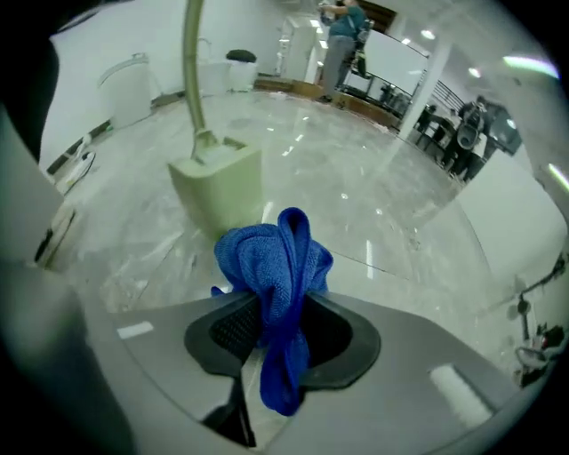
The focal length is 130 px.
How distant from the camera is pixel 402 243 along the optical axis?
21.3cm

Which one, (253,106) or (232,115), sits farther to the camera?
(253,106)

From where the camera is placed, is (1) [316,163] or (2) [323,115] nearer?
(1) [316,163]

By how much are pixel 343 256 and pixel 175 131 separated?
68.8 cm

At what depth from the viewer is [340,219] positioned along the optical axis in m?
0.227

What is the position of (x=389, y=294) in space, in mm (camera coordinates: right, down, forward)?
(153, 107, 151)

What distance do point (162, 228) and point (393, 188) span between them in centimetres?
56.6

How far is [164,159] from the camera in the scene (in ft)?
0.881

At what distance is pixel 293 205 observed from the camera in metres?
0.230

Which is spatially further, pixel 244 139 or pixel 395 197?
pixel 244 139

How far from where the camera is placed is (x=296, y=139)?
42.5 centimetres

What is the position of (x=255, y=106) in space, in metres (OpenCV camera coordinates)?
(-0.198, -0.791, 0.745)

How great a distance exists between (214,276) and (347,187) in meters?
0.312

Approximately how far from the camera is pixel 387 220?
0.805 ft

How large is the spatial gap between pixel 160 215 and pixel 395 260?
406 mm

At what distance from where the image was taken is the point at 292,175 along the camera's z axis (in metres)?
0.284

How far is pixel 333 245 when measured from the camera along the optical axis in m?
0.192
